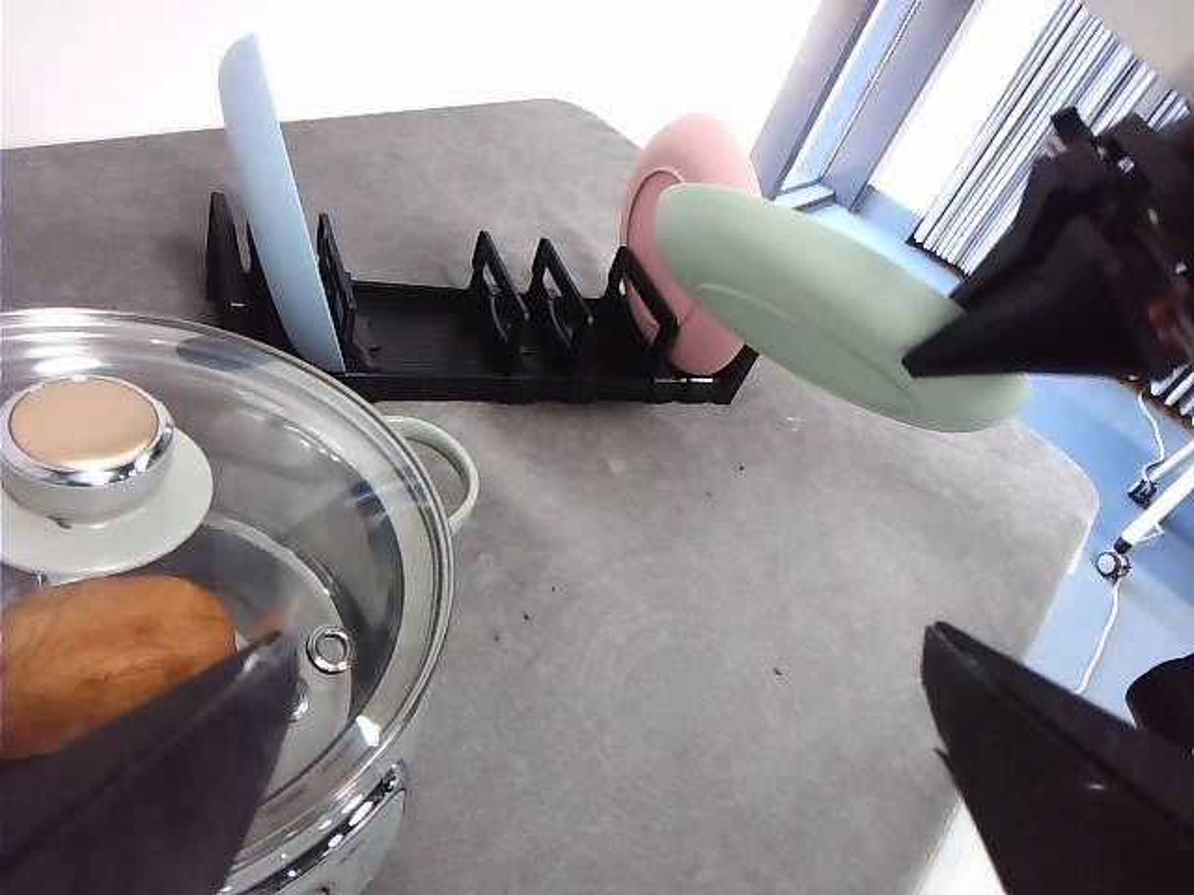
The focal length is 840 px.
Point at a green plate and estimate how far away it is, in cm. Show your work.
Pixel: (818, 302)
Opposite edges: (658, 218), (1016, 409)
Apparent size = sqrt((1016 - 658)^2 + (409 - 218)^2) = 406 px
True size ≈ 17.0 cm
Distance from the camera = focal length * true size / apparent size = 840 * 17.0 / 406 = 35.2 cm
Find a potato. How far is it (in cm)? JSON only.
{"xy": [94, 647], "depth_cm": 30.0}
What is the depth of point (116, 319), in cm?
36.4
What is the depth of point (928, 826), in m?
0.496
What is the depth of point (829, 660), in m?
0.563
